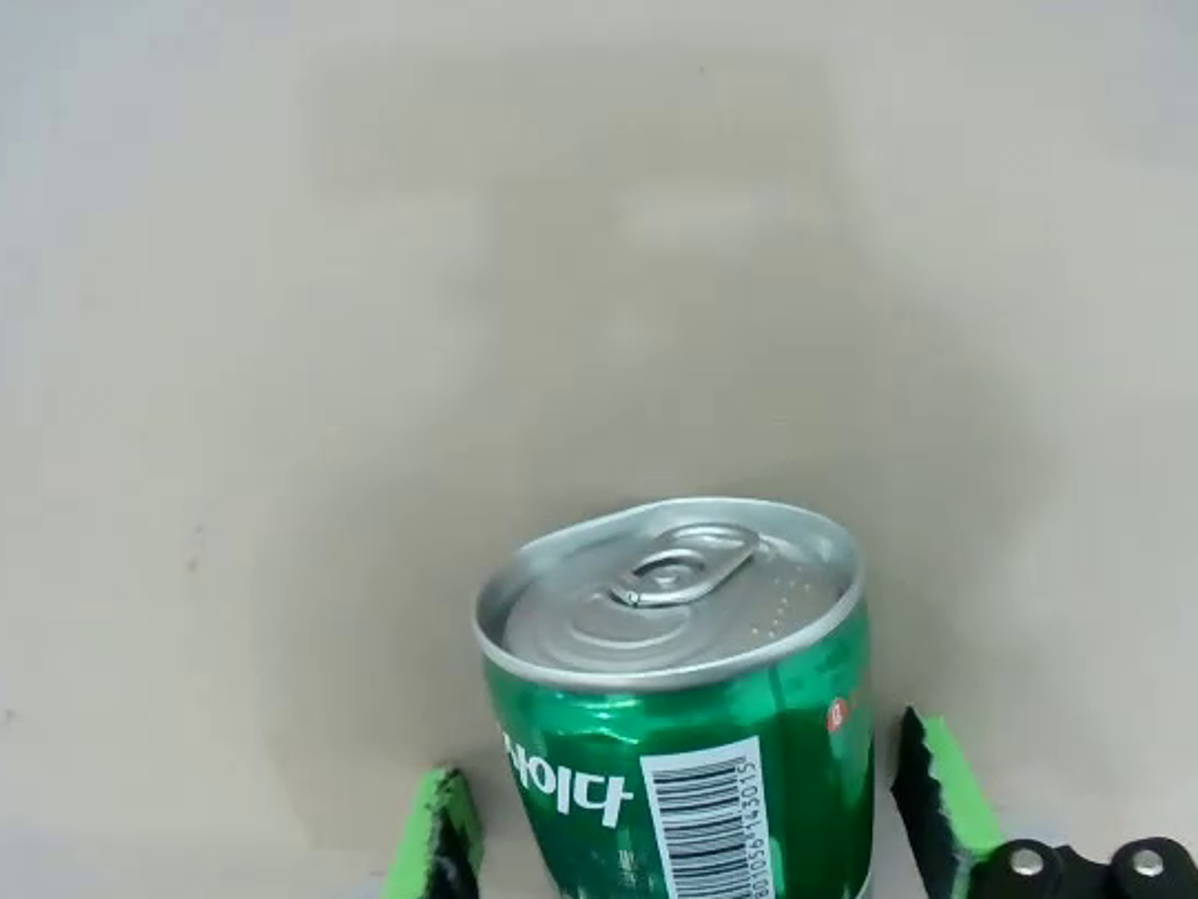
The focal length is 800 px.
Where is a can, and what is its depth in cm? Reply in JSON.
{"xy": [676, 647], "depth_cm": 10.3}
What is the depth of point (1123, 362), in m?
0.122
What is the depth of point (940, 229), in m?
0.113
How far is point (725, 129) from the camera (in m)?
0.107
